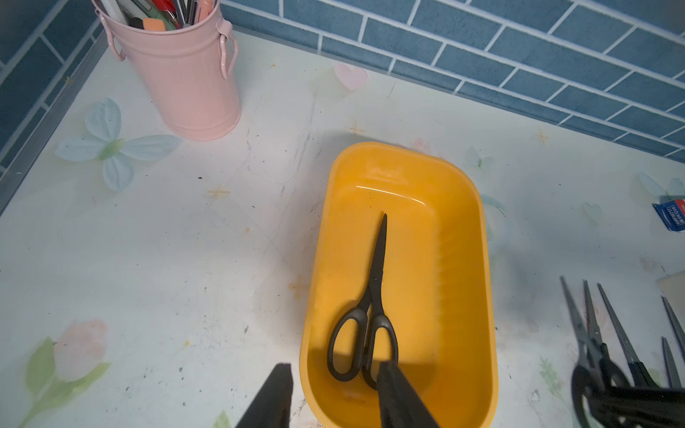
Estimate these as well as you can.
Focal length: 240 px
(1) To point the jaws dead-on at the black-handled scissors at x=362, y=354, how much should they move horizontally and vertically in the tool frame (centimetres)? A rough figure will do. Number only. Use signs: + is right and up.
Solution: 3, -13
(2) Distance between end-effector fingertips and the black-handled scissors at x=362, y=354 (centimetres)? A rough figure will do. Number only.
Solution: 16
